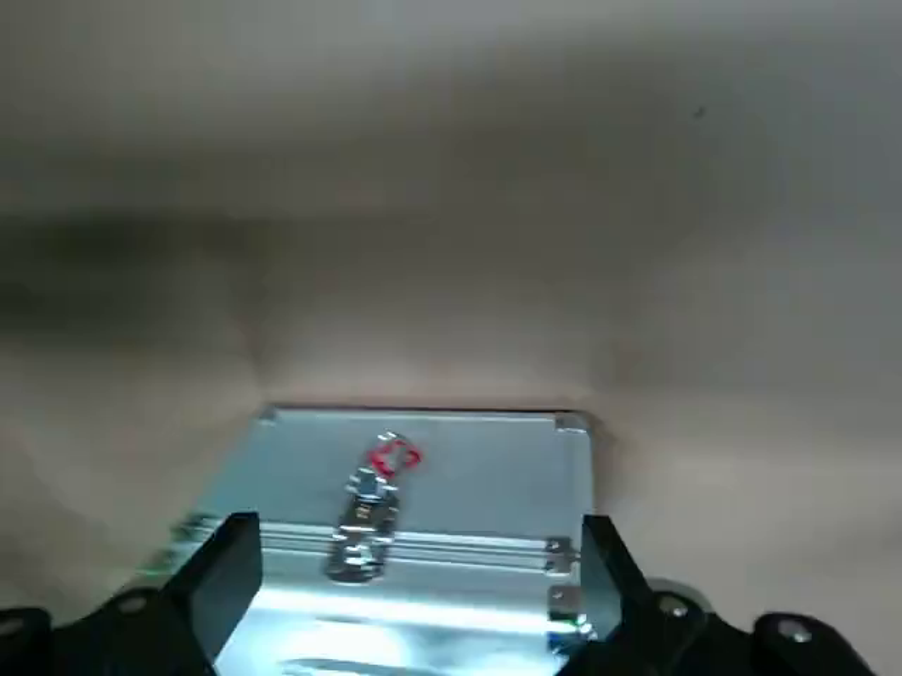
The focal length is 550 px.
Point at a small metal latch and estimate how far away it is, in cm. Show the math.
Pixel: (558, 548)
Edge pixels: (560, 537), (560, 575)
Size in the image = 575 - 537 = 38 px
True size ≈ 1.9 cm
Distance = focal length × true size / size in the image = 550 × 1.9 / 38 = 27.5 cm
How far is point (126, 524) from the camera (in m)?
0.55
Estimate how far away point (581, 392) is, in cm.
36.3
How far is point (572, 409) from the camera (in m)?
0.37
